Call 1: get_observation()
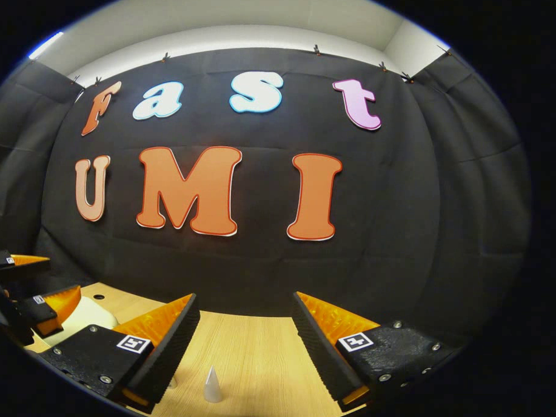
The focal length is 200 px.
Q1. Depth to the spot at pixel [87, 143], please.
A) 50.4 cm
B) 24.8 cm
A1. A) 50.4 cm

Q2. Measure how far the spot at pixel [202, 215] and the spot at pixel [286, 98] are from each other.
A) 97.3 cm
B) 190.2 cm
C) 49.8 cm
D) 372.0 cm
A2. C) 49.8 cm

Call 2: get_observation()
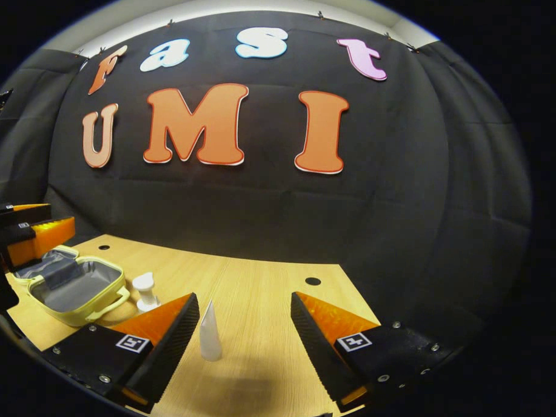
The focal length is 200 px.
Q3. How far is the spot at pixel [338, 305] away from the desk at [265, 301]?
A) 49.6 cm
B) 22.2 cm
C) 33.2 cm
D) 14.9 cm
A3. B) 22.2 cm

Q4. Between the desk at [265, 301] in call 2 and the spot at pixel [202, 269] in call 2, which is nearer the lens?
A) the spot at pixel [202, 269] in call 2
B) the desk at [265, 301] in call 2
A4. B) the desk at [265, 301] in call 2

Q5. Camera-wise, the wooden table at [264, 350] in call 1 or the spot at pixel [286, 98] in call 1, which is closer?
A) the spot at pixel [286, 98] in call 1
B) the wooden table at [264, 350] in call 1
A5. B) the wooden table at [264, 350] in call 1

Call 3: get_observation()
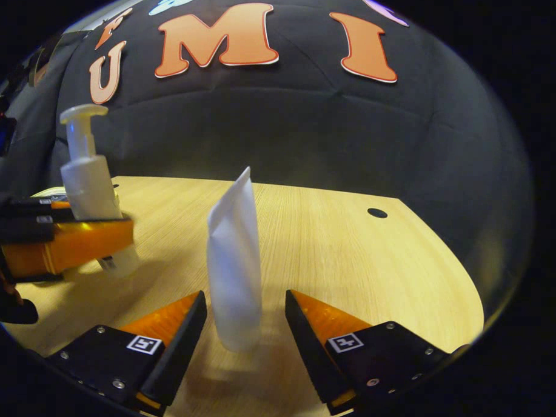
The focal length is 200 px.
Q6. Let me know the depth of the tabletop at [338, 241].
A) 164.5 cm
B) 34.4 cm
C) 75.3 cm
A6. B) 34.4 cm

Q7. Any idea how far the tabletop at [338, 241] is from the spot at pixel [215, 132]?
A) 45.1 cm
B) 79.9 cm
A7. A) 45.1 cm

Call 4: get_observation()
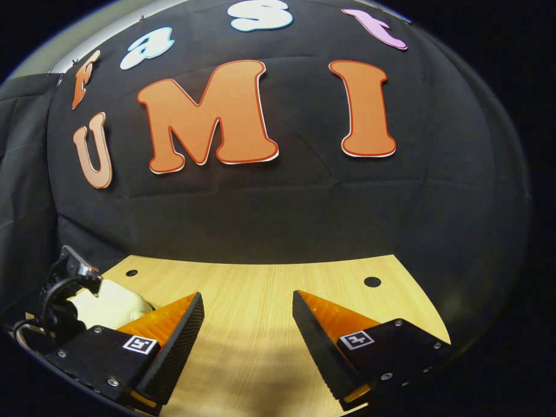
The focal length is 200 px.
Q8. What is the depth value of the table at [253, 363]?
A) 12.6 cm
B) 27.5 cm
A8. B) 27.5 cm

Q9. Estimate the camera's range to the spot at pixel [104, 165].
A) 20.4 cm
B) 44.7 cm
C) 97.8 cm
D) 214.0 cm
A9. B) 44.7 cm

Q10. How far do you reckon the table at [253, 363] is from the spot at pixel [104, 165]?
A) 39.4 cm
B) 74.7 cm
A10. B) 74.7 cm

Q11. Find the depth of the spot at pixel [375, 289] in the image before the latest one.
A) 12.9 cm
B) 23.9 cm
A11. B) 23.9 cm

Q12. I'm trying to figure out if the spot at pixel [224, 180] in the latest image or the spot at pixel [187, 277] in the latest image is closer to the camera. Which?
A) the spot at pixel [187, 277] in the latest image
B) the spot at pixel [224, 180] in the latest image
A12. B) the spot at pixel [224, 180] in the latest image

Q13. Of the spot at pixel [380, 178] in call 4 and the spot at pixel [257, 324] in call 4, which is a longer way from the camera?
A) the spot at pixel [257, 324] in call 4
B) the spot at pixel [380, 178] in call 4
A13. B) the spot at pixel [380, 178] in call 4

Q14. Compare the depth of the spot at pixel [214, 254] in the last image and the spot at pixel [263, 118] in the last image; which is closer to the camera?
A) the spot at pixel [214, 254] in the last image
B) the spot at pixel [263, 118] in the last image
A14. B) the spot at pixel [263, 118] in the last image

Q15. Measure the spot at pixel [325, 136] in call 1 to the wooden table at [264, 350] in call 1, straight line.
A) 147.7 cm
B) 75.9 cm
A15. B) 75.9 cm

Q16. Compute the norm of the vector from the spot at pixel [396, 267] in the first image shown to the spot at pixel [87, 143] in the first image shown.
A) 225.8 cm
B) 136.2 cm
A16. B) 136.2 cm

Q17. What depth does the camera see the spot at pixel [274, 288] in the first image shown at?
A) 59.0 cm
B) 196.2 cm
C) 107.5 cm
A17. A) 59.0 cm

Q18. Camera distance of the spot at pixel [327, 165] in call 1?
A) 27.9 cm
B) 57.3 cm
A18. B) 57.3 cm

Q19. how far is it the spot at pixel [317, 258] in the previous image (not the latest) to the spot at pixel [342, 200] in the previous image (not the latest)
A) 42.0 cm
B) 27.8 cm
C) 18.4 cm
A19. B) 27.8 cm

